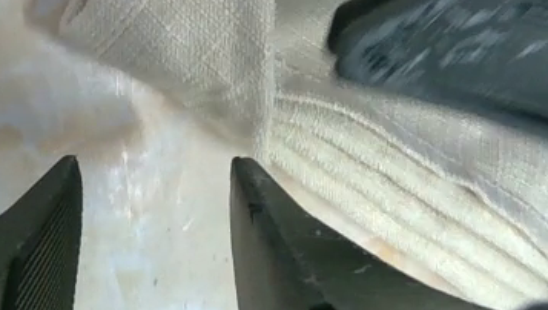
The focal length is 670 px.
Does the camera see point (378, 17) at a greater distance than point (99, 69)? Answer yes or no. No.
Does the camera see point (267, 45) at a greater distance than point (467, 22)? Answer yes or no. Yes.
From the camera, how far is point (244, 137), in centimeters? It's about 17.7 centimetres away.
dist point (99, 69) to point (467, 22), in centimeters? Roughly 8.2 centimetres in a straight line.
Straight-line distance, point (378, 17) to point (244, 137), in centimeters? The distance is about 5.8 centimetres.
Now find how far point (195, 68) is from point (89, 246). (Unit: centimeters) 5.3 centimetres or so.
